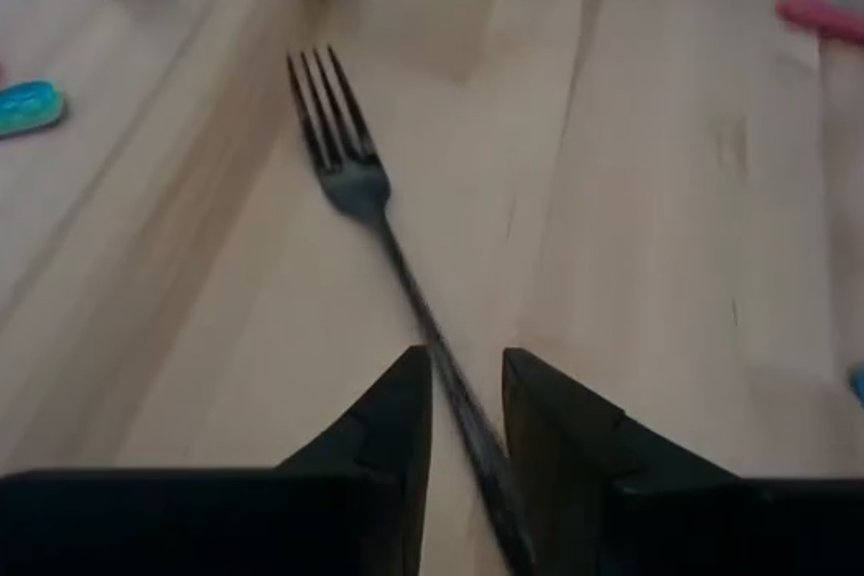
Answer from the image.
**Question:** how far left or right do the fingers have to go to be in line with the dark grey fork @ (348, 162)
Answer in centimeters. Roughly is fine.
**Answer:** In the left-right direction, the dark grey fork @ (348, 162) is displaced from the claw by 4 centimeters left.

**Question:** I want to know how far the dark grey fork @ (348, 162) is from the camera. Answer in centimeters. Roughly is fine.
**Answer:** The distance from the camera to the dark grey fork @ (348, 162) is 20 centimeters.

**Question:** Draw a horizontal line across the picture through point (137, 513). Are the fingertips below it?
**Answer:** No.

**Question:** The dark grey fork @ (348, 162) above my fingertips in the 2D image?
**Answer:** Yes.

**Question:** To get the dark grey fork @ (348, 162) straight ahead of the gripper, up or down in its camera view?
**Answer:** The gripper, to aim squarely at the dark grey fork @ (348, 162), must move in the image up.

